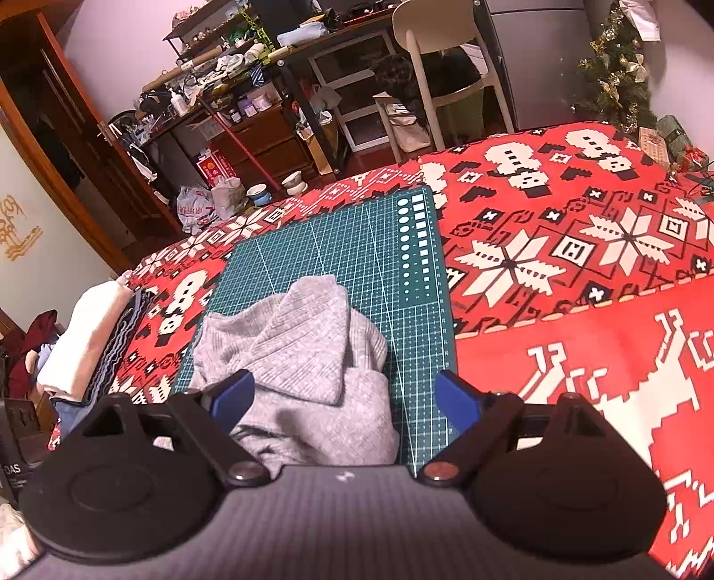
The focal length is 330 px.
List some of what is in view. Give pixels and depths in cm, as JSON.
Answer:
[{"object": "mat", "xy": [357, 237], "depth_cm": 37.7}, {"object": "white chair", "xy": [446, 67], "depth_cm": 80.1}, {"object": "red patterned tablecloth", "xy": [580, 268], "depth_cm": 22.5}]

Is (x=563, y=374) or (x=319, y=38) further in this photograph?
(x=319, y=38)

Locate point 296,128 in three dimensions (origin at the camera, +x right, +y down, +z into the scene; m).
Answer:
(-0.253, -0.886, 1.608)

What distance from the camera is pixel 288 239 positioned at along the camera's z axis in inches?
17.32

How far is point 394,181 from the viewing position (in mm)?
438

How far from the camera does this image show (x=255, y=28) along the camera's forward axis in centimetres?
129.2

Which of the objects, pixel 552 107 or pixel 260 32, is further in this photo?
pixel 260 32

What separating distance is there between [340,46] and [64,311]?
1.989m

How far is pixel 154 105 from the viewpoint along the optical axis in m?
1.635

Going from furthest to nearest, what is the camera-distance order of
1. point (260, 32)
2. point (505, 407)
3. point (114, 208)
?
point (114, 208), point (260, 32), point (505, 407)

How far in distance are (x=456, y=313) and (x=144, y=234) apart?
296.8cm

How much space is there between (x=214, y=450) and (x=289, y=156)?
1840 millimetres

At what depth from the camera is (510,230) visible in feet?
0.945

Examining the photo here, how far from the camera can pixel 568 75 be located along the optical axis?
995mm

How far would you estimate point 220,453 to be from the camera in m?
0.061

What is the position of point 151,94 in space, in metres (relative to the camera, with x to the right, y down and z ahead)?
(-1.238, -1.278, 1.576)

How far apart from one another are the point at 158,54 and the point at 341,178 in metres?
1.568

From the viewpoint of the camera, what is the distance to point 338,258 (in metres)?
0.364
